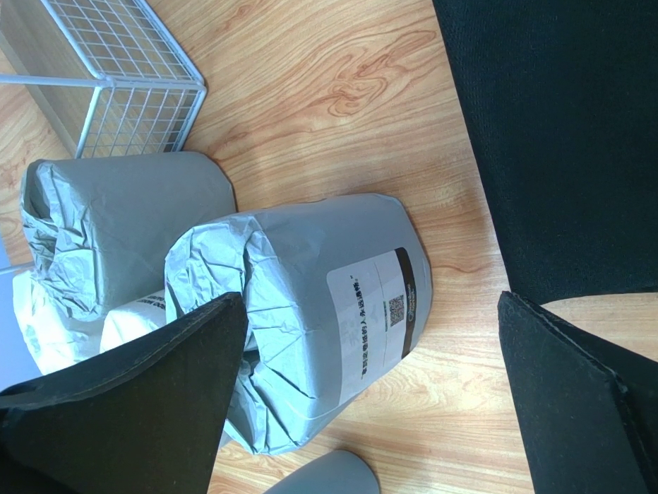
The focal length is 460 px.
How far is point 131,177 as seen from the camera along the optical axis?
1.022 feet

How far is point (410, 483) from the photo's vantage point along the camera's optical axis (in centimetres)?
31.7

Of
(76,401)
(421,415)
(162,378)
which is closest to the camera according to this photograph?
(76,401)

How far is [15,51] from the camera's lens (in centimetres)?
51.7

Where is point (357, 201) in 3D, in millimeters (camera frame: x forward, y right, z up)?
(250, 16, 25)

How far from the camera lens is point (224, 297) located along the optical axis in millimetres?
141

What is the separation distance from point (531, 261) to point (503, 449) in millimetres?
123

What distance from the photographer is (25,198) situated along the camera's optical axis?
12.11 inches

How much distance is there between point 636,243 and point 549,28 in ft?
0.331

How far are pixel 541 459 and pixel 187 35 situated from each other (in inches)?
14.28

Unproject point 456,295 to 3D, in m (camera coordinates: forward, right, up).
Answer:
(0.259, 0.074, -0.028)

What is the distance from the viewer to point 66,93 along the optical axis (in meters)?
0.470

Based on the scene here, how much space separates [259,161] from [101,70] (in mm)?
112

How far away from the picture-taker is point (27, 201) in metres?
0.308

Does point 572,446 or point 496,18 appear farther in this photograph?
point 496,18

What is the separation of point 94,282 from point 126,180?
0.222 feet

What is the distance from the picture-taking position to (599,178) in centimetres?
19.0

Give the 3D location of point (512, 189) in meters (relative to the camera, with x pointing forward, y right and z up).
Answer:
(0.214, 0.090, 0.028)

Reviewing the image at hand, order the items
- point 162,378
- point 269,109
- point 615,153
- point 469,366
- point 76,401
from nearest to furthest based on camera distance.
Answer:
point 76,401 < point 162,378 < point 615,153 < point 469,366 < point 269,109

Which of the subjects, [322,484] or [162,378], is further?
[322,484]

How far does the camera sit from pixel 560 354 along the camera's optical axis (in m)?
0.088

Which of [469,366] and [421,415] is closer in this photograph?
[469,366]
